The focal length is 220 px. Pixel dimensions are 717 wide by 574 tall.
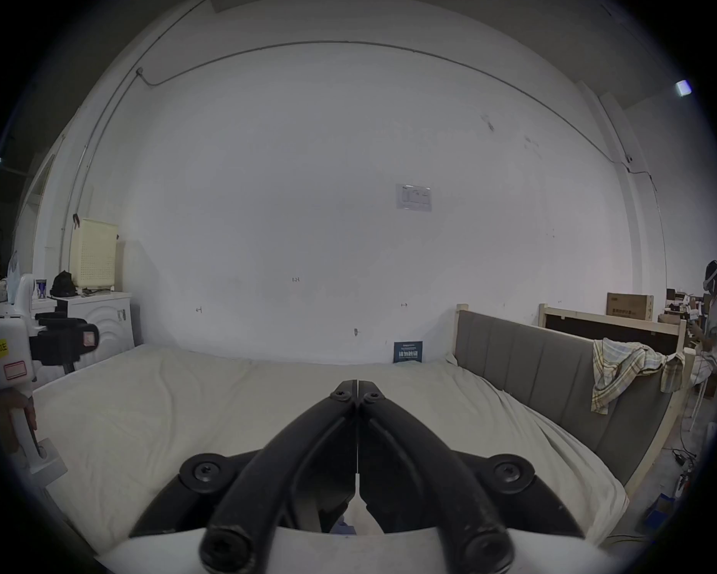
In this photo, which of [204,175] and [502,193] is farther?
[502,193]

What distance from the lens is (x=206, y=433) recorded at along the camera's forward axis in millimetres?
432

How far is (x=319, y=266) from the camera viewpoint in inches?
46.48

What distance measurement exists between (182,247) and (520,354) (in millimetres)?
1861

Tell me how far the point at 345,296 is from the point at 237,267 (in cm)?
65.2

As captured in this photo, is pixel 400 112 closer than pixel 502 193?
Yes

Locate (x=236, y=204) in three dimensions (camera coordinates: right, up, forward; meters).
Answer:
(-0.738, 0.501, 1.130)

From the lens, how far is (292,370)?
1.005 metres

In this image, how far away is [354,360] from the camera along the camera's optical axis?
120.0 centimetres

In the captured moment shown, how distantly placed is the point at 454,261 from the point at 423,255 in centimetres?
20.9

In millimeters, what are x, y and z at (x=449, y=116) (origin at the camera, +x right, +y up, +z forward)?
(691, 1291, 1235)

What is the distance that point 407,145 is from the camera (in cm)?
121.3

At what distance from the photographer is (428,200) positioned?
1.231m

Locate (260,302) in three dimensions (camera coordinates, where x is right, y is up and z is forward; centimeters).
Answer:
(-55.6, -8.4, 115.2)

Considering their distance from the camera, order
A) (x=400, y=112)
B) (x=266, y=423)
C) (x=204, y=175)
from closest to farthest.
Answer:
1. (x=266, y=423)
2. (x=204, y=175)
3. (x=400, y=112)

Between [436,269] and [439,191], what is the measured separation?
50.4cm

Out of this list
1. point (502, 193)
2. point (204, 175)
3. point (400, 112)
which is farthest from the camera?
point (502, 193)

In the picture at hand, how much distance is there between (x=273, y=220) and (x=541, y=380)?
143.2 cm

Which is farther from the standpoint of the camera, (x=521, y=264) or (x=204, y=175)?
(x=521, y=264)

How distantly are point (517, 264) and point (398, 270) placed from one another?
3.043 ft

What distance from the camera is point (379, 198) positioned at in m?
1.205

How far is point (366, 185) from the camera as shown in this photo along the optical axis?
1196 mm

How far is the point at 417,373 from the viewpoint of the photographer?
100.0 cm
